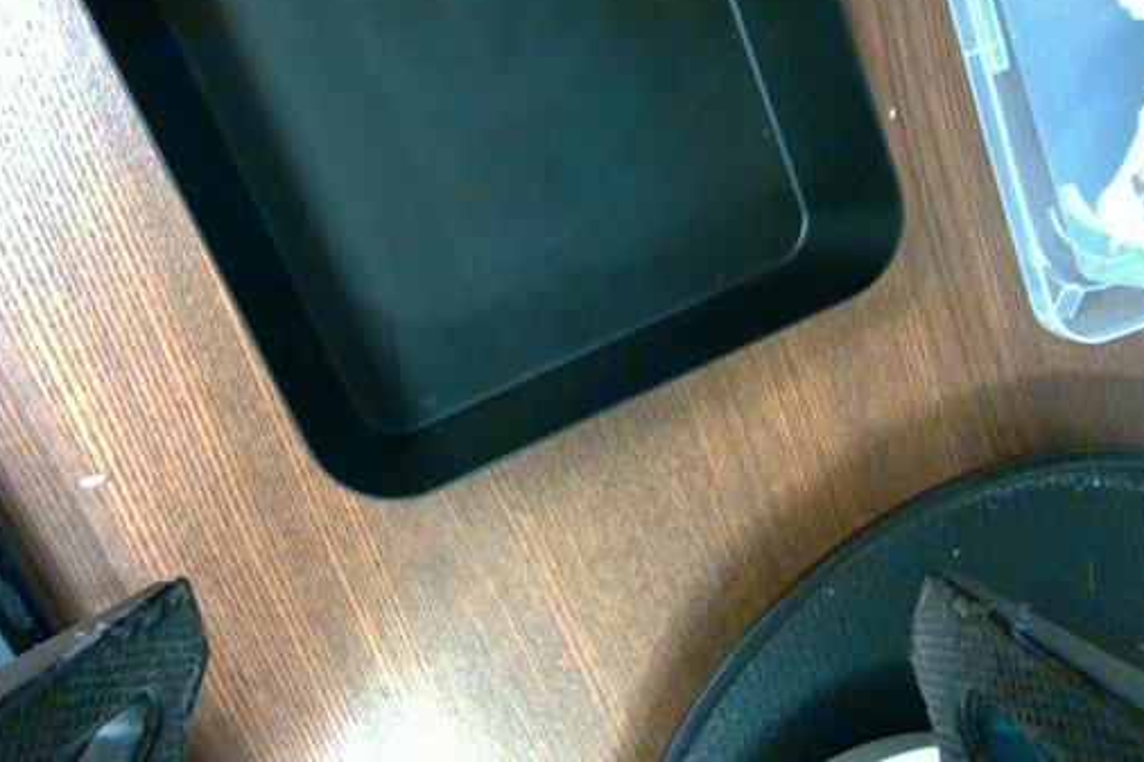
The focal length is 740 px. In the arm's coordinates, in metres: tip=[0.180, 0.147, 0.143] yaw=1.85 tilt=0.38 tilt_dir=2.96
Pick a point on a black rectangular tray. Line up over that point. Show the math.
Black rectangular tray: at (525, 154)
Going straight down, the gripper lands at: (486, 409)
Error right in the image ≈ 0.013 m
Error up in the image ≈ 0.082 m
Image right, in the arm's axes = (cos(yaw), sin(yaw)) = (cos(1.85), sin(1.85)) = (-0.276, 0.961)
Image up, in the arm's axes = (-sin(yaw), cos(yaw)) = (-0.961, -0.276)
Move = error right × image right + error up × image up = 0.013 × (-0.276, 0.961) + 0.082 × (-0.961, -0.276) = (-0.082, -0.010) m
Goal = tip + move = (0.180, 0.147) + (-0.082, -0.010) = (0.098, 0.137) m
Distance to move = √((-0.082)² + (-0.010)²) = 0.083 m
Already lined up (within 0.02 m)? 0.083 ≥ 0.02, so no
